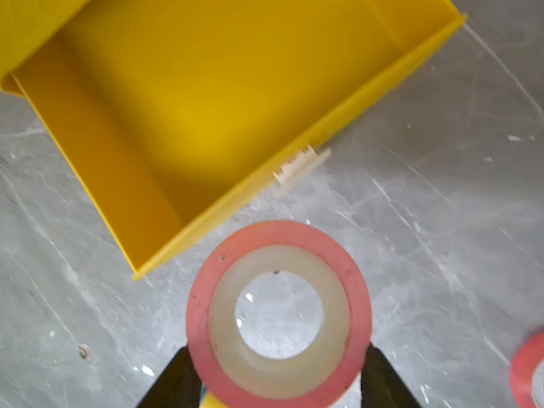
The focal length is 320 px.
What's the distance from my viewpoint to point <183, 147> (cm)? 22
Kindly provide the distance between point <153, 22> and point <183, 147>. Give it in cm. 8
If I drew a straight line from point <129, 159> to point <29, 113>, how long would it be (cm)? 10
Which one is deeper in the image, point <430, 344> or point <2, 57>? point <430, 344>
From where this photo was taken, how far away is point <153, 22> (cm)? 21
